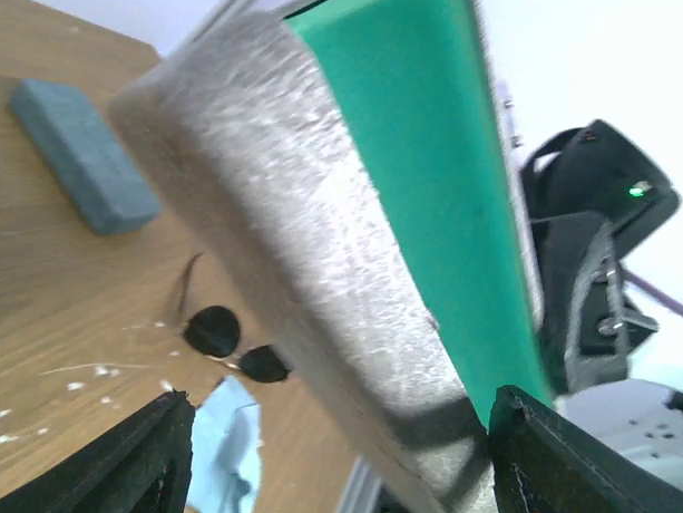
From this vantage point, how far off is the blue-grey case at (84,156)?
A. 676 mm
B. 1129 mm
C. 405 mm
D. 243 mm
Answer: C
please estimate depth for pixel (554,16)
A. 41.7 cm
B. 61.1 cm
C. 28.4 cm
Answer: B
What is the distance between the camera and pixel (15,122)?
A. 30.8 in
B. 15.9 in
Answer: B
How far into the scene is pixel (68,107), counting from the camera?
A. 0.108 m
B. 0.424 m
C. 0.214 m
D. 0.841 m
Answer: B
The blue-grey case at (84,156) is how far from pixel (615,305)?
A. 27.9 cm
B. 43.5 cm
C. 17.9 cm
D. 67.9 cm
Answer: B
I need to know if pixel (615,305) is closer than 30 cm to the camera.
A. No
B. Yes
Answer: B
